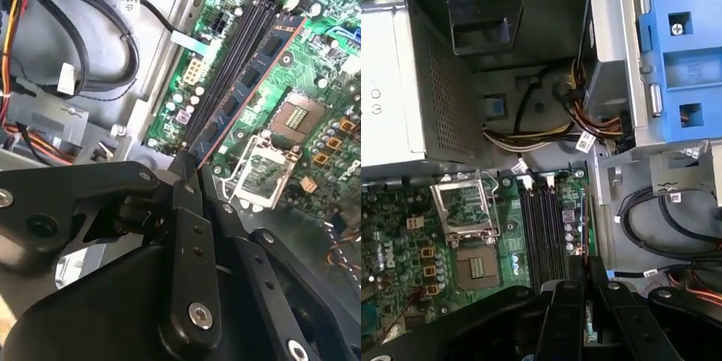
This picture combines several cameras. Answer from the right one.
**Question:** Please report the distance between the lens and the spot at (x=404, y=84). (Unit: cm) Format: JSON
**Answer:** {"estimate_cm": 15}

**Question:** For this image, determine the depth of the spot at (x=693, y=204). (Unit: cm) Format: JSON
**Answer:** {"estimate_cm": 30}

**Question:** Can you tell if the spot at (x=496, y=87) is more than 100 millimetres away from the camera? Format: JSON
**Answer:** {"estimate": true}

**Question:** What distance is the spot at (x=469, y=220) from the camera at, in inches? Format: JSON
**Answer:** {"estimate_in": 12}

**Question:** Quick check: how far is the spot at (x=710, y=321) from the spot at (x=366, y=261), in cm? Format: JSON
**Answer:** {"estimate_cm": 31}

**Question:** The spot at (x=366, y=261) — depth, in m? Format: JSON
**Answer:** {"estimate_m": 0.30}

